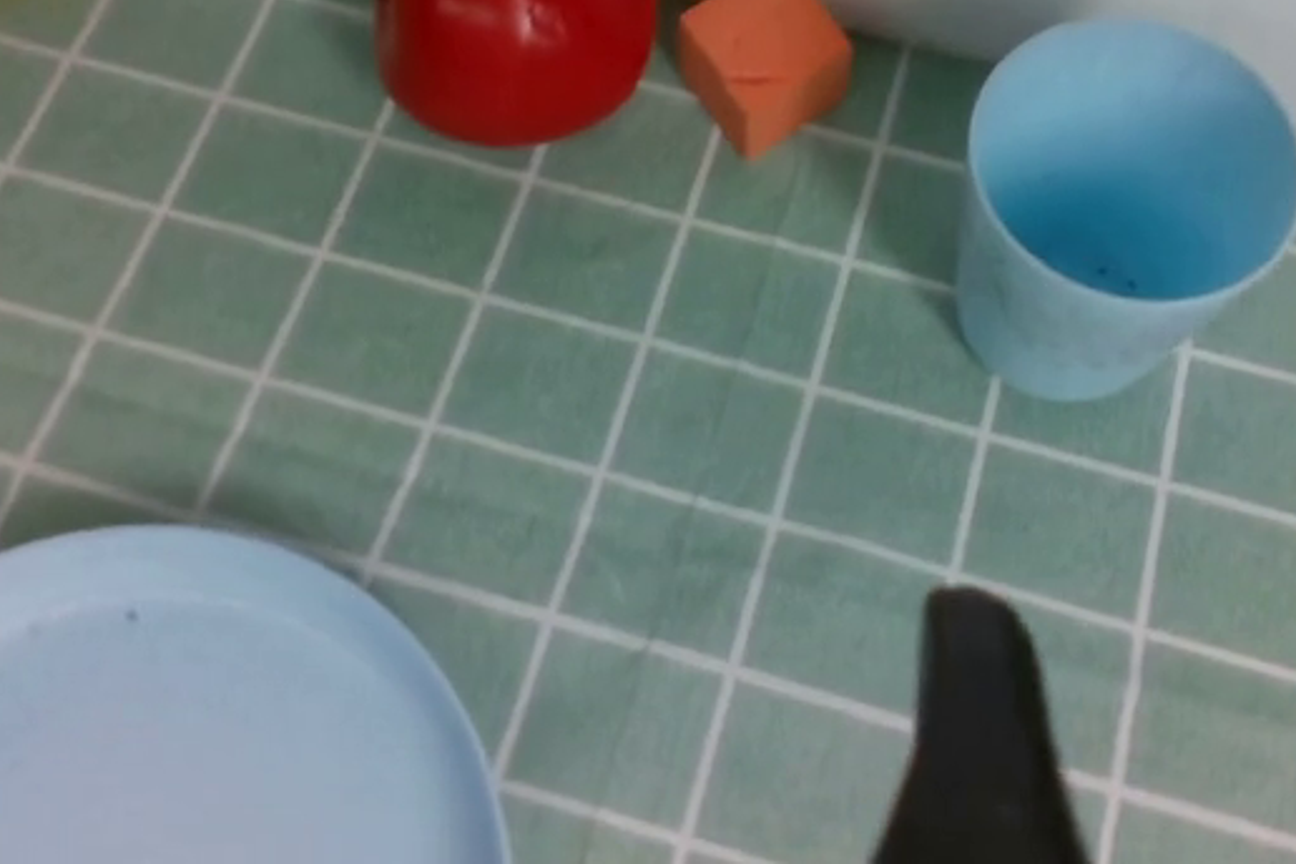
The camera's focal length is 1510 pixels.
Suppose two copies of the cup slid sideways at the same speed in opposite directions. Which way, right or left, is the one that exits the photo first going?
right
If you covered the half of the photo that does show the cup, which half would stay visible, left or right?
left
